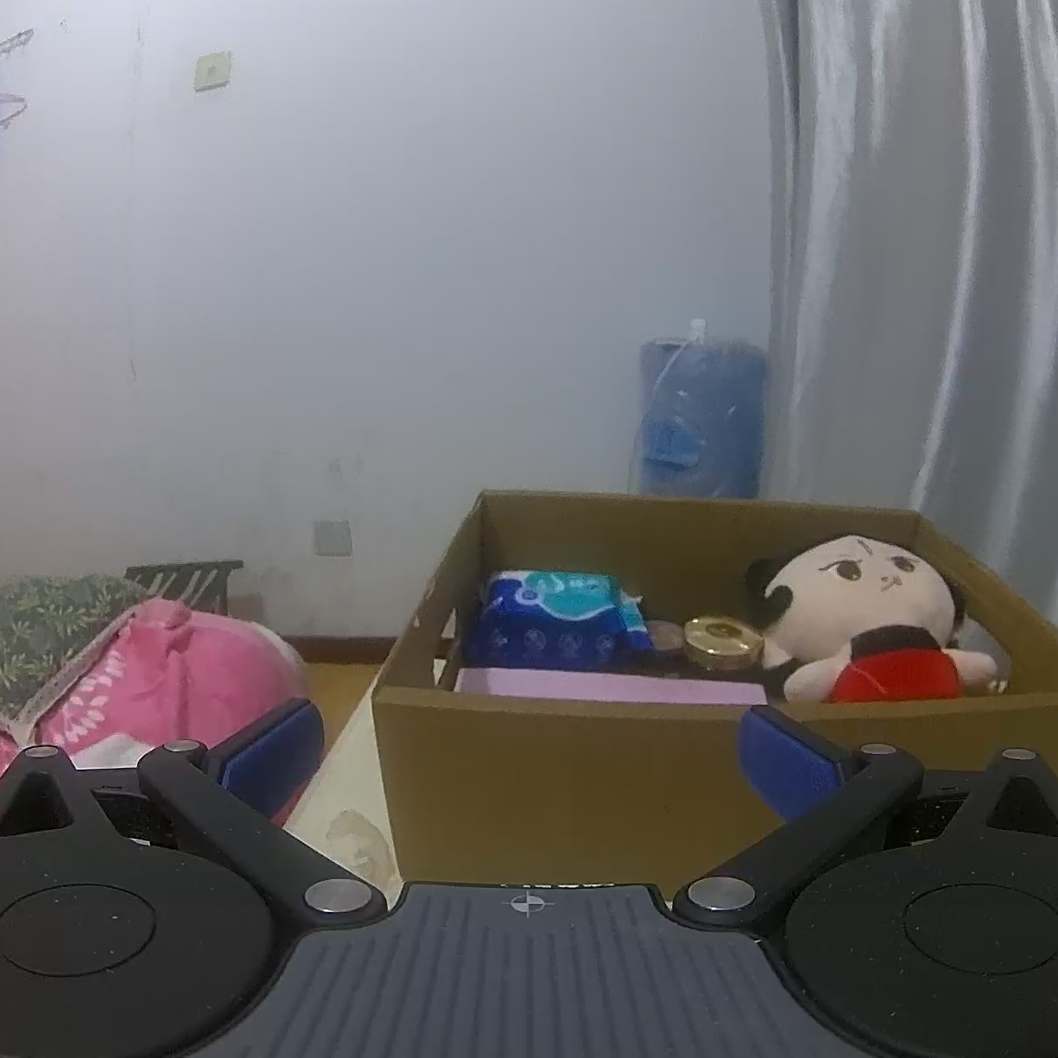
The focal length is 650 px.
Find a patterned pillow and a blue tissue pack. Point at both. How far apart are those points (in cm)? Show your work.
Patterned pillow: at (41, 631), depth ~ 48.2 cm
Blue tissue pack: at (540, 619), depth ~ 42.4 cm
Offset in the image plane ~ 47.2 cm
Depth offset = 48.2 - 42.4 = 5.8 cm
Total distance = sqrt(offset in the image plane**2 + depth offset**2) = sqrt(47.2**2 + 5.8**2) = 47.6 cm
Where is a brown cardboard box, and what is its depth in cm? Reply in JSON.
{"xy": [502, 791], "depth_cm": 24.3}
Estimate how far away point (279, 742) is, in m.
0.11
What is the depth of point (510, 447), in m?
1.24
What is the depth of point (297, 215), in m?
1.07
